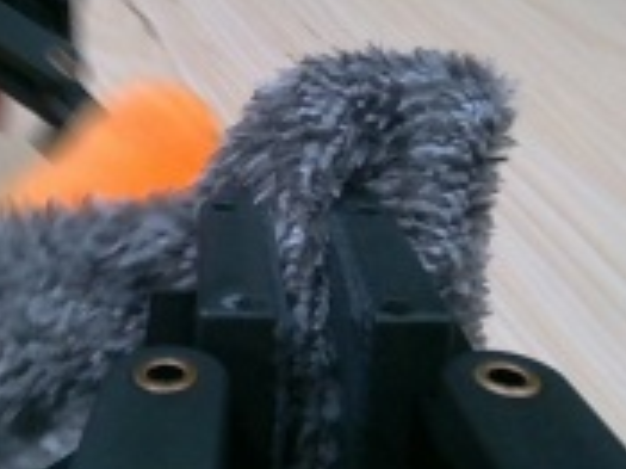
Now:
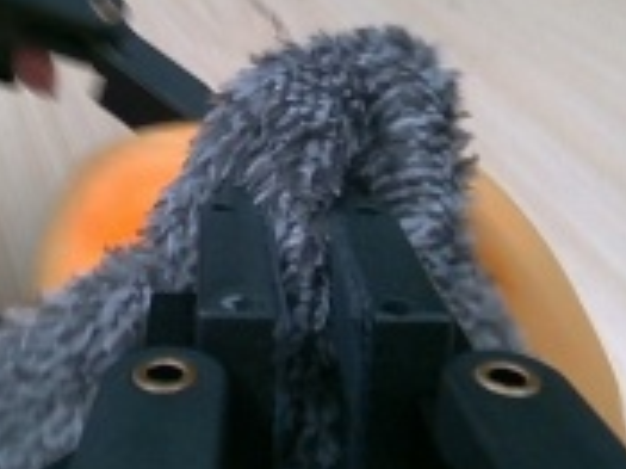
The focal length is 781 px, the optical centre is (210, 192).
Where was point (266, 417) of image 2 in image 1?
on the gripper
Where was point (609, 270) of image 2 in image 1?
hidden
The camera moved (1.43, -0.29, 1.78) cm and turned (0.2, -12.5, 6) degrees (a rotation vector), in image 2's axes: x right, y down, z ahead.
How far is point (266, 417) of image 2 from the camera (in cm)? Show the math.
Match in image 1: it moves with the camera, so can't triangulate
Estimated depth ≈ 7.5 cm
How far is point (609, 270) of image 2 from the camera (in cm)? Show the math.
Match in image 1: hidden, so can't triangulate
Estimated depth ≈ 25.4 cm
